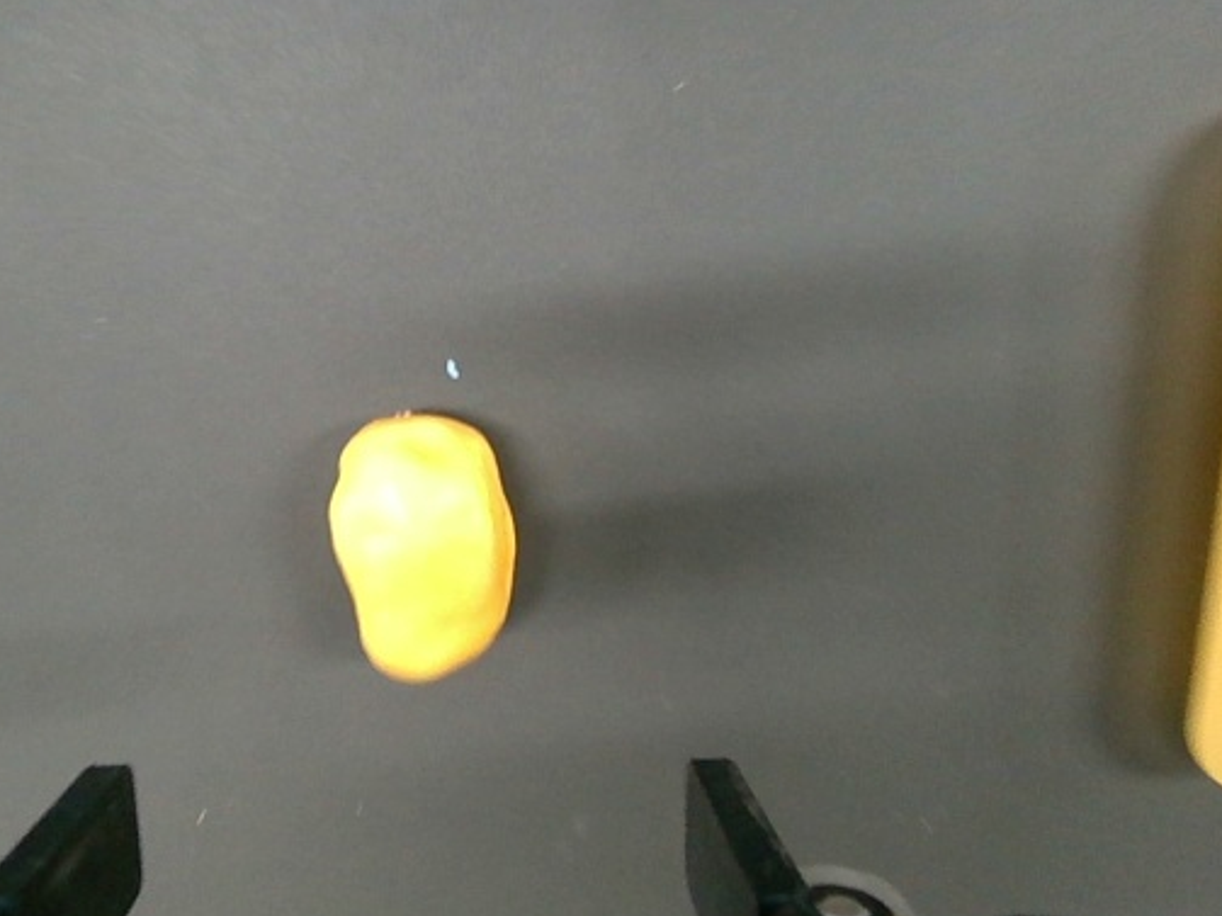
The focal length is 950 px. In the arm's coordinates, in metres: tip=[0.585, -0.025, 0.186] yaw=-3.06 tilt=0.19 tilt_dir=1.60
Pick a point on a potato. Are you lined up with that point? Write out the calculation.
Potato: at (419, 550)
Spot straight below the gripper: (445, 538)
Error right in the image ≈ -0.009 m
Error up in the image ≈ -0.003 m
Image right, in the arm's axes = (cos(yaw), sin(yaw)) = (cos(-3.06), sin(-3.06)) = (-0.997, -0.082)
Image up, in the arm's axes = (-sin(yaw), cos(yaw)) = (0.082, -0.997)
Move = error right × image right + error up × image up = -0.009 × (-0.997, -0.082) + (-0.003) × (0.082, -0.997) = (0.009, 0.004) m
Target = tip + move = (0.585, -0.025) + (0.009, 0.004) = (0.594, -0.021) m
Distance to move = √(0.009² + 0.004²) = 0.010 m
Lined up (within 0.02 m)? 0.010 < 0.02, so yes
